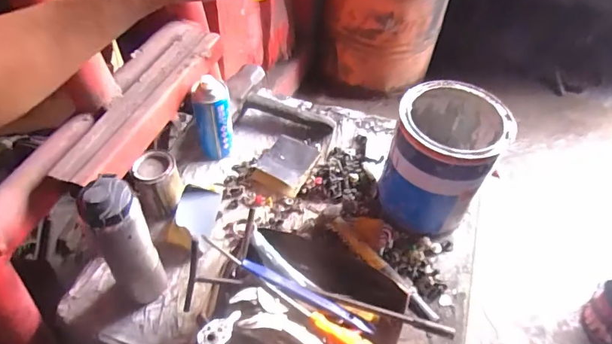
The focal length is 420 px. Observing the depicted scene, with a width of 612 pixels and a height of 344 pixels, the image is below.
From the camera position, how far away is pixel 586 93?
216.0 centimetres

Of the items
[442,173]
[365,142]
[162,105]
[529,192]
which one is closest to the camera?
[442,173]

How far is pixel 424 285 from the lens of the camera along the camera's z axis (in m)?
0.69

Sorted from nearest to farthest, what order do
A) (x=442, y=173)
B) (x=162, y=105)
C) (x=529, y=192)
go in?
(x=442, y=173) < (x=162, y=105) < (x=529, y=192)

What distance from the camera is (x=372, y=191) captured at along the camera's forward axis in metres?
0.79

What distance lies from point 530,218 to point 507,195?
0.13 m

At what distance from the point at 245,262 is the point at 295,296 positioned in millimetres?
83

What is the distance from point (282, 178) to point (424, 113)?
0.28m

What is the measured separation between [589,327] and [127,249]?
1.52 metres

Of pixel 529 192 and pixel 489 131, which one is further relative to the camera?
pixel 529 192

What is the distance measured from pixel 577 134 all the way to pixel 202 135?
1829 millimetres

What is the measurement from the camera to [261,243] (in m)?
0.62

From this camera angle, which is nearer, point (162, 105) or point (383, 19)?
point (162, 105)

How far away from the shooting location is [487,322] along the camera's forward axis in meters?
1.44

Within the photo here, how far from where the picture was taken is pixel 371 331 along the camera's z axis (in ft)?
1.82

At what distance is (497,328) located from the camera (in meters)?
1.45

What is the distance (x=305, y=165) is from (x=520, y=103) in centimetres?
153.0

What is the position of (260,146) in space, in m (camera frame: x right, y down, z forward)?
(-0.096, -0.053, 0.878)

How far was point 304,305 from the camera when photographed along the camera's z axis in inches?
22.13

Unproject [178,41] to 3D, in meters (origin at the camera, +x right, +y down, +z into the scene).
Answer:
(-0.242, -0.247, 0.790)

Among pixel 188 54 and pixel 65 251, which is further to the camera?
pixel 65 251

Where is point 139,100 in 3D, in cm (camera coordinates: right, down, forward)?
(-28.0, -12.1, 70.0)

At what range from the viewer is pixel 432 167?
624 mm
